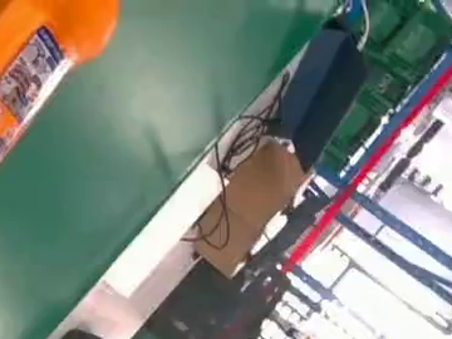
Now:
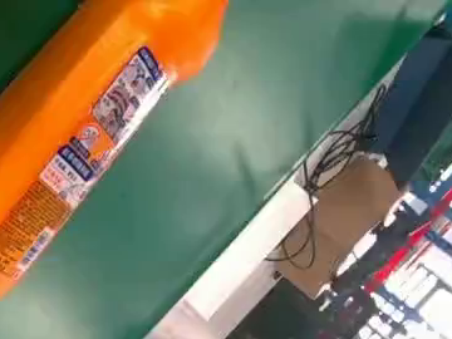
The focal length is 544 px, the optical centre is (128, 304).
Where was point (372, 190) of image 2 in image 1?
[279, 173]
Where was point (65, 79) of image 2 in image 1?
out of view
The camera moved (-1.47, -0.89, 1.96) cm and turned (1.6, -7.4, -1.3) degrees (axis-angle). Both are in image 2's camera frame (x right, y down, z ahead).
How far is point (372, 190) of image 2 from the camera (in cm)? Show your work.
Match in image 1: (279, 173)
Lens distortion: small
With the camera's turn undone = (279, 173) rotated by (-1.6, 7.4, 1.3) degrees = (360, 188)
Parallax in x = 360 - 372 = -12 px
Pixels from centre = 360 - 128 = 232 px
Depth = (focal length * move right - pixels from centre * move ahead) / parallax = (544 * (-1.47) - 232 * 1.96) / (-12) = (-799.68 - 454.72) / (-12) = -1254.4 / (-12) = 104.5 cm
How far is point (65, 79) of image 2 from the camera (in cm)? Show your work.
Match in image 1: out of view, so can't triangulate
Depth by eye: about 30.8 cm
